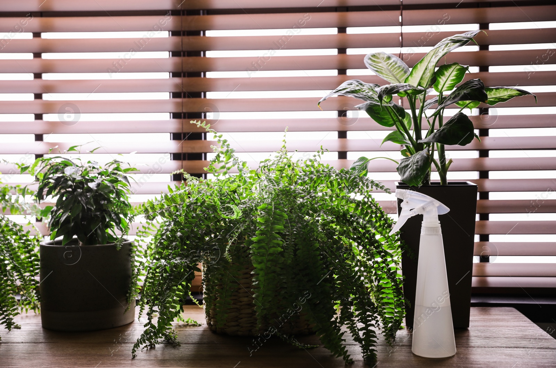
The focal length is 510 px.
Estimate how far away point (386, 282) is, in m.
0.824
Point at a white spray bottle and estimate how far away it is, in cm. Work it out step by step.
Position in the image: (428, 279)
Opposite edges: (418, 193), (437, 357)
Size in pixels = sqrt((437 - 418)**2 + (357 - 193)**2) = 165 px
Real size ~ 26.2 cm
Distance from the camera = focal length * real size / size in pixels = 510 * 26.2 / 165 = 81.0 cm
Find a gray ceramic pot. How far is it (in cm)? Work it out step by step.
Position in the image: (85, 285)
Opposite edges: (39, 287), (128, 285)
Size in pixels = sqrt((128 - 39)**2 + (287 - 285)**2) = 89 px
Real size ~ 15.9 cm
Distance from the camera = focal length * real size / size in pixels = 510 * 15.9 / 89 = 91.1 cm
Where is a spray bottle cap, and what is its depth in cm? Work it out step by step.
Position in the image: (418, 207)
Opposite edges: (401, 207), (449, 208)
Size in pixels = sqrt((449 - 401)**2 + (208 - 207)**2) = 48 px
Real size ~ 7.7 cm
Distance from the camera = focal length * real size / size in pixels = 510 * 7.7 / 48 = 81.8 cm
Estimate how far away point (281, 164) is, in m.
0.913
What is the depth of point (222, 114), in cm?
115.7
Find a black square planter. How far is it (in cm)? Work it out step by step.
Position in the image: (452, 246)
Opposite edges: (449, 182), (454, 327)
Size in pixels = sqrt((454 - 449)**2 + (327 - 182)**2) = 145 px
Real size ~ 25.0 cm
Distance from the camera = focal length * real size / size in pixels = 510 * 25.0 / 145 = 87.9 cm
